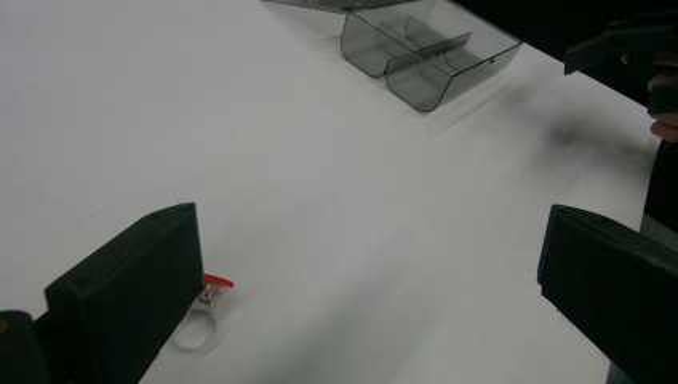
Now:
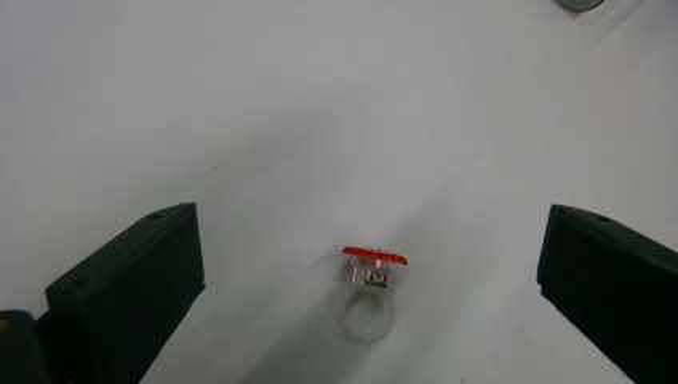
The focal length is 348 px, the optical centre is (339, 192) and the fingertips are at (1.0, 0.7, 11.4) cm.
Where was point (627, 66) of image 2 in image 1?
[462, 150]
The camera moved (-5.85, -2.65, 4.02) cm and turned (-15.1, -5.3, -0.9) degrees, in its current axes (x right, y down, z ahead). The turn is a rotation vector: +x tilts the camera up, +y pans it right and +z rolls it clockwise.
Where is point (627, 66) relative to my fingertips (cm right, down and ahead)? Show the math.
Match in image 1: (462, 150)
Lens distortion: small
With the camera's turn undone = (462, 150) rotated by (15.1, 5.3, 0.9) degrees = (512, 50)
Shift in x = 512 - 627 = -115 px
Pixels from centre = 512 - 339 = 173 px
Depth = (focal length * move right - pixels from centre * move ahead) / shift = (348 * (-5.85) - 173 * 4.02) / (-115) = (-2035.8 - 695.46) / (-115) = -2731.26 / (-115) = 23.8 cm
Right of the camera: about 19.9 cm
Down from the camera: about -8.7 cm
Offset = (right, down, depth) - fingertips = (19.9, -8.7, 23.8) - (1.0, 0.7, 11.4) = (18.9, -9.4, 12.4) cm
Between the fingers? no
